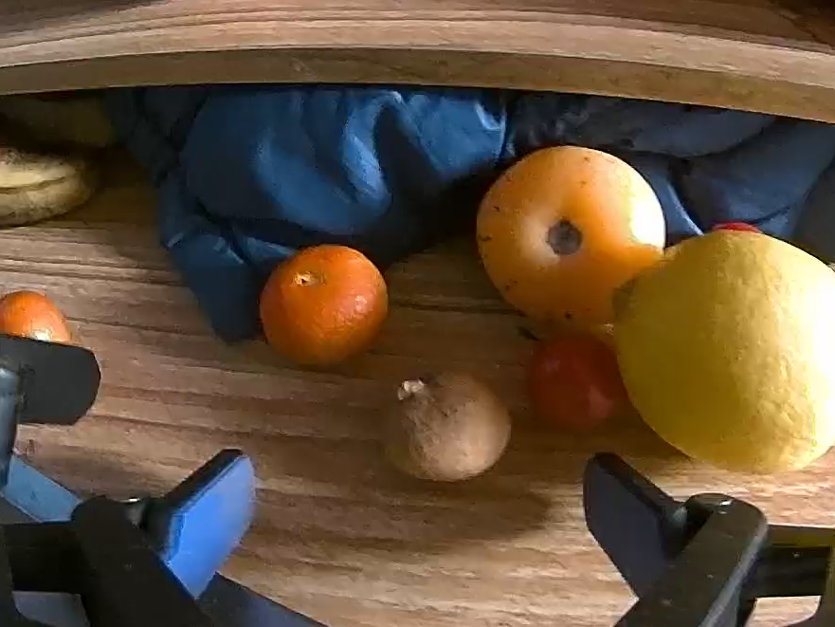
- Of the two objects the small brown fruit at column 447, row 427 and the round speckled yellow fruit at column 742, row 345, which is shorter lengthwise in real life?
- the small brown fruit
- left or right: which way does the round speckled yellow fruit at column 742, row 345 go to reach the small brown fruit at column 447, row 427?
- left
